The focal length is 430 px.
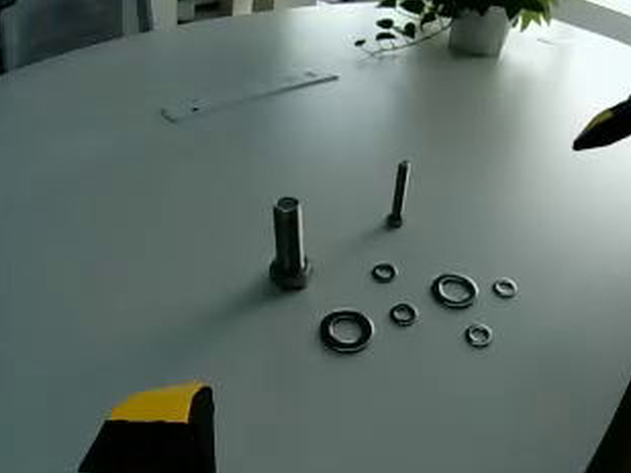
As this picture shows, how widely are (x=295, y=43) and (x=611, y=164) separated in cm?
66.2

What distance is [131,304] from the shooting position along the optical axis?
0.298 metres

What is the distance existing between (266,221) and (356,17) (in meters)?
0.978

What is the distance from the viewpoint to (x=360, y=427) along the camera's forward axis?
0.751 feet

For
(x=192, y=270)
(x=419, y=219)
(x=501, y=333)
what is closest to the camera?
(x=501, y=333)

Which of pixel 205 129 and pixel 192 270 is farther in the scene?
pixel 205 129

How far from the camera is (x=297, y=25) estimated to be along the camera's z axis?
100.2 centimetres

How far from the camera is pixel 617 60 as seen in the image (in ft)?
3.530

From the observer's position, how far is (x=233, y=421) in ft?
0.762

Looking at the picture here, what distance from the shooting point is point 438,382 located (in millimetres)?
250

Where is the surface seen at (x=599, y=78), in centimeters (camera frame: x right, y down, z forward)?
(68.1, -39.3, 84.3)

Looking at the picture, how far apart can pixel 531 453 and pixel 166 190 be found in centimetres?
37.8

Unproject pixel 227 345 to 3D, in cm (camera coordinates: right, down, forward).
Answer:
(-6.0, 7.0, 27.4)

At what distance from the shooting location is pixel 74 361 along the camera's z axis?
10.08 inches

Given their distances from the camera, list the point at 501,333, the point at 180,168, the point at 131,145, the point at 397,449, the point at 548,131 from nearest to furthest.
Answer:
the point at 397,449, the point at 501,333, the point at 180,168, the point at 131,145, the point at 548,131

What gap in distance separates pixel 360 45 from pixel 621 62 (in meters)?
0.934

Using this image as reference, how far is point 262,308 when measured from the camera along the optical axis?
0.299m

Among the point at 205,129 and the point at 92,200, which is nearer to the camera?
the point at 92,200

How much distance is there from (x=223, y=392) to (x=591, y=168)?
497mm

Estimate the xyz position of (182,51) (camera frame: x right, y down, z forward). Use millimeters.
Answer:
(-292, -365, 810)

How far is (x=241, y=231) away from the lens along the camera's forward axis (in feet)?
1.199

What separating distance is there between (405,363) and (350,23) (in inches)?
39.89
